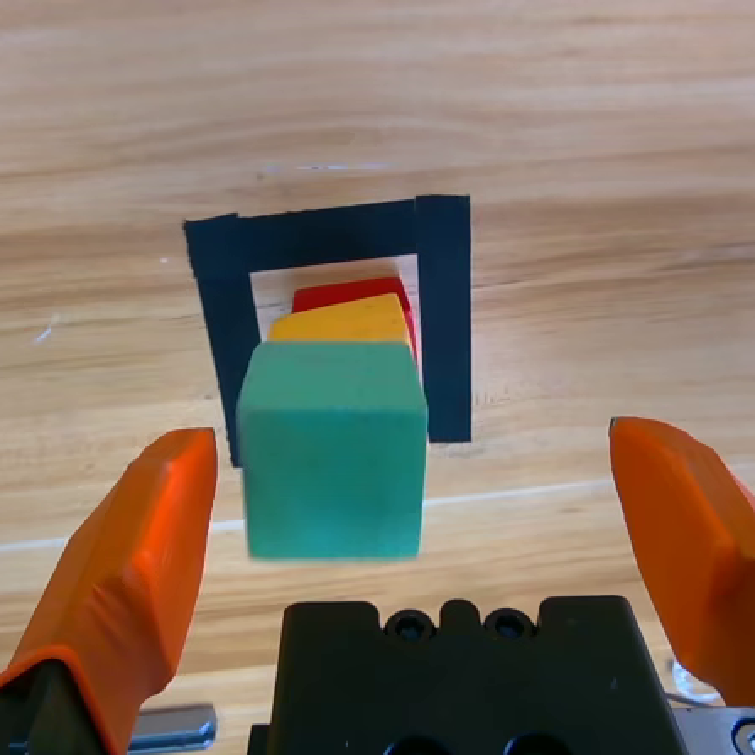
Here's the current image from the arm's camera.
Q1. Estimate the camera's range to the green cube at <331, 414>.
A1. 14.1cm

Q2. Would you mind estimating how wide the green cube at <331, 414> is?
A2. 4.0cm

